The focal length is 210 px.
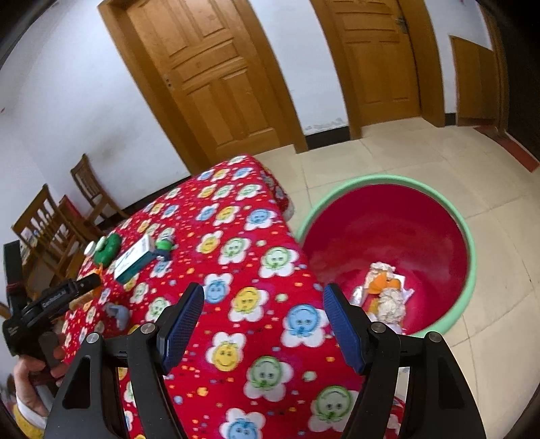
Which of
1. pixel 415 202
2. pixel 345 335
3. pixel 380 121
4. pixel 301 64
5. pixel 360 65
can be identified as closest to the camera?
pixel 345 335

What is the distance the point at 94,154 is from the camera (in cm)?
140.6

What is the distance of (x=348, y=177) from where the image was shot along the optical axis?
114.2 centimetres

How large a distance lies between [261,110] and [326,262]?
4.906ft

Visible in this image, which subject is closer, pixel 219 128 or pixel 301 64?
pixel 301 64

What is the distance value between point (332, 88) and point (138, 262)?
58.29 inches

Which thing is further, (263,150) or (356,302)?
(263,150)

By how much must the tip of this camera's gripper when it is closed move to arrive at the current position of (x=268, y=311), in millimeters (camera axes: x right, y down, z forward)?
(1, 34, 43)

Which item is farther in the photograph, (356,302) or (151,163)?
(151,163)

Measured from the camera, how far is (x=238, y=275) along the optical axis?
0.701ft

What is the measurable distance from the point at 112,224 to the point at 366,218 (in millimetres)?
2629

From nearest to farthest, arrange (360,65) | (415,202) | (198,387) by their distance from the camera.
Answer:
(198,387) < (415,202) < (360,65)

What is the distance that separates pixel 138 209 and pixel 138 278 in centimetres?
204.7

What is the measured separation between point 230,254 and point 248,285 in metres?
0.052

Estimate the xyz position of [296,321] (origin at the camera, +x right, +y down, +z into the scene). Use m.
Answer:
(0.025, 0.073, 0.156)

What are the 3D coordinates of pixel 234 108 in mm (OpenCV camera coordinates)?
(-248, -976, 1445)

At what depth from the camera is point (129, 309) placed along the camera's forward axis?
23.6cm

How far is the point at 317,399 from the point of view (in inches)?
4.25

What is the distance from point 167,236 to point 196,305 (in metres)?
0.231

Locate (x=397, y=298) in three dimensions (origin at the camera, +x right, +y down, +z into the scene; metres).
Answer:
(0.239, 0.122, 0.308)

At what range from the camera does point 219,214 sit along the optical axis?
0.305m

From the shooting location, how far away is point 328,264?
1.209 ft

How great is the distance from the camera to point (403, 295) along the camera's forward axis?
343 millimetres

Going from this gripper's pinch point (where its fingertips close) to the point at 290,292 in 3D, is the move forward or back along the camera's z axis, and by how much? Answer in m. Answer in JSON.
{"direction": "forward", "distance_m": 0.048}

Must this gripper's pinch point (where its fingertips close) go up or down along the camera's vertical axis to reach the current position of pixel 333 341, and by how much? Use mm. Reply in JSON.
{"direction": "down", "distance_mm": 46}

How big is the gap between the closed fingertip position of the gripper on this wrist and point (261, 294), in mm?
62

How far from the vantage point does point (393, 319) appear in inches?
11.95
